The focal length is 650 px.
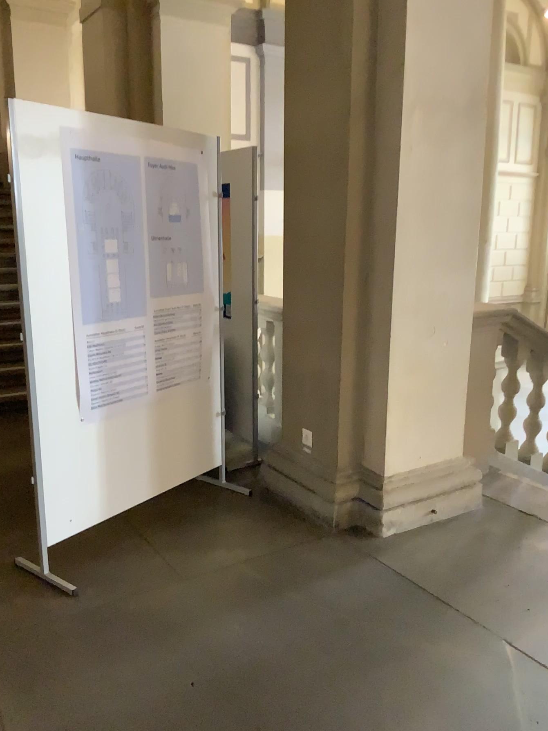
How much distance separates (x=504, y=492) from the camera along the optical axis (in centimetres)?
368

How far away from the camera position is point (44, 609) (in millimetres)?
2552

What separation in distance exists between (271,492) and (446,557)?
108 centimetres

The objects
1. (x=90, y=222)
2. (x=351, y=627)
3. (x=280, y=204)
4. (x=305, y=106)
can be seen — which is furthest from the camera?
(x=280, y=204)

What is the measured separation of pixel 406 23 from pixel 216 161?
54.6 inches

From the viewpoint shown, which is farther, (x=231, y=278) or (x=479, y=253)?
(x=231, y=278)

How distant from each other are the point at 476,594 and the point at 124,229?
2185 millimetres

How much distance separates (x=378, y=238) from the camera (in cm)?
308

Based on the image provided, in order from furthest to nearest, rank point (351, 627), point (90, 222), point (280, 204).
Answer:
point (280, 204)
point (90, 222)
point (351, 627)

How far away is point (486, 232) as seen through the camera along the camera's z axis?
3.35m

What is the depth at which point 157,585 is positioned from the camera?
8.97 ft

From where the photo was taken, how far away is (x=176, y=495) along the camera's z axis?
3.58 m

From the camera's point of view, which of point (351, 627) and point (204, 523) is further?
point (204, 523)

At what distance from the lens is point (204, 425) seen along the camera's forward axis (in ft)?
11.8

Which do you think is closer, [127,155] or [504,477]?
[127,155]

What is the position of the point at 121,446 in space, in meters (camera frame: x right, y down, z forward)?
(-0.73, 0.39, 3.10)

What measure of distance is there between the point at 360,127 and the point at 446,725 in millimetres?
2440

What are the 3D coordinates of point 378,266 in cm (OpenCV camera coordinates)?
(50, -47, 311)

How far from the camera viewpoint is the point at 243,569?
287 centimetres

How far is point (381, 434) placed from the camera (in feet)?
10.5

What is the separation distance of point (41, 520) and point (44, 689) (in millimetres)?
782

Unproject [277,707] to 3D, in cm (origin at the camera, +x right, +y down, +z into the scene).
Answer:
(1, 107, 203)

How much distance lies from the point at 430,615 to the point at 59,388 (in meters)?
1.75
